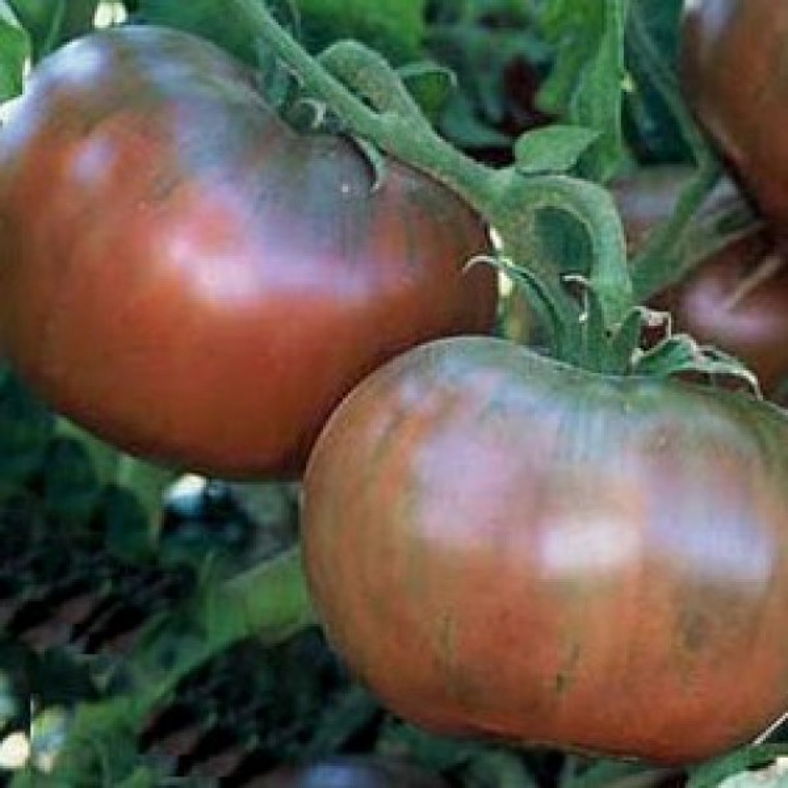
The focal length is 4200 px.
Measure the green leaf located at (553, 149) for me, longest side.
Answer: 18 millimeters.
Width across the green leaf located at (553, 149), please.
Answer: 9 millimeters.
